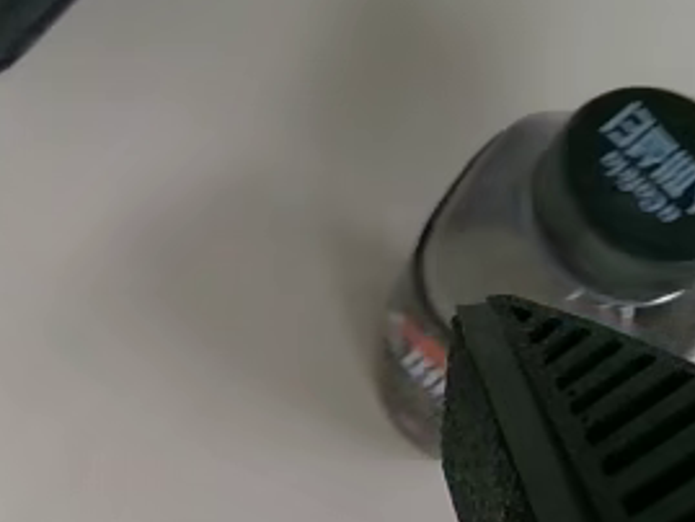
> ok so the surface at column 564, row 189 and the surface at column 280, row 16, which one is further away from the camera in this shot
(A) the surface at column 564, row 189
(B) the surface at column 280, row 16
(B) the surface at column 280, row 16
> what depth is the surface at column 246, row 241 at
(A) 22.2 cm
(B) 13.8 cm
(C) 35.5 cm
(C) 35.5 cm
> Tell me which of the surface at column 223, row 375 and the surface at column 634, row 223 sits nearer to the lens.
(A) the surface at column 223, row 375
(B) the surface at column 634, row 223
(B) the surface at column 634, row 223
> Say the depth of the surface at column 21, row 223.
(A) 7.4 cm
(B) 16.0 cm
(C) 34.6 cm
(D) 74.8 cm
(C) 34.6 cm
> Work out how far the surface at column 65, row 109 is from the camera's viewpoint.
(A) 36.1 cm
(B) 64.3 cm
(A) 36.1 cm
